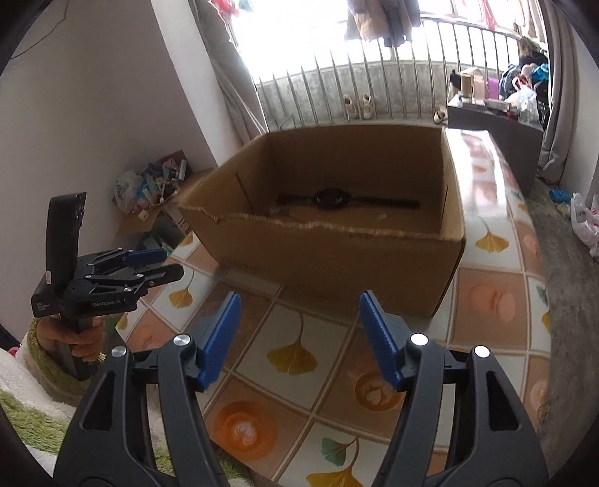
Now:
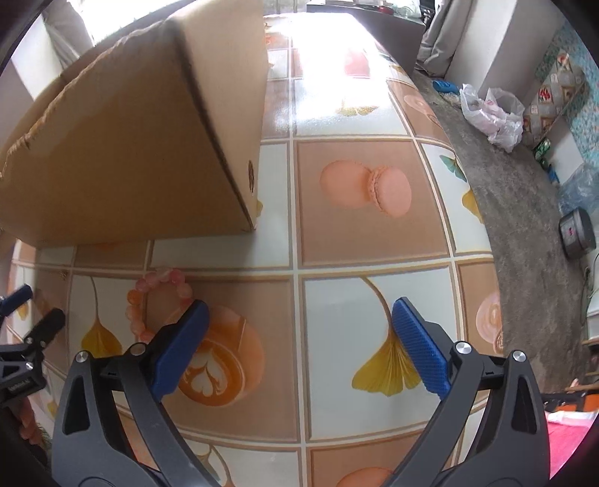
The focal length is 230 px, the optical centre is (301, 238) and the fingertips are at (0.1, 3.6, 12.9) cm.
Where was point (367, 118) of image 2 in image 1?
[500, 254]
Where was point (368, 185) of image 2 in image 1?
[493, 302]
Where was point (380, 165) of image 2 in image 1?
[502, 289]
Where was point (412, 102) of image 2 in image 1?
[528, 242]
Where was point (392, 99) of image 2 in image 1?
[516, 239]
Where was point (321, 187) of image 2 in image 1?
[468, 298]
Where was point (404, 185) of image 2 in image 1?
[512, 304]
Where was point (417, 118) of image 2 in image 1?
[529, 257]
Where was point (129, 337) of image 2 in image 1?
[328, 360]
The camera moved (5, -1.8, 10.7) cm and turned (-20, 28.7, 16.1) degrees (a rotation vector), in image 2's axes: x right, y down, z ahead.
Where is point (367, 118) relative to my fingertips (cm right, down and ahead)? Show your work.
In image 1: (500, 254)
Lens distortion: too large to triangulate
Estimated depth ≈ 16.2 cm
Right of the camera ≈ 5.4 cm
Down from the camera ≈ -9.7 cm
Offset = (right, down, depth) - fingertips = (5.4, -9.7, 16.2) - (0.1, 3.6, 12.9) = (5.3, -13.3, 3.3) cm
Is that point where the fingertips would close? no
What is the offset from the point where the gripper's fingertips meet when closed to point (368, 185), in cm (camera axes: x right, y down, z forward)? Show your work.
In image 1: (493, 302)
Lens distortion: too large to triangulate
Estimated depth ≈ 13.7 cm
Right of the camera ≈ 4.2 cm
Down from the camera ≈ -3.3 cm
Offset = (right, down, depth) - fingertips = (4.2, -3.3, 13.7) - (0.1, 3.6, 12.9) = (4.1, -6.9, 0.8) cm
Is that point where the fingertips would close? no
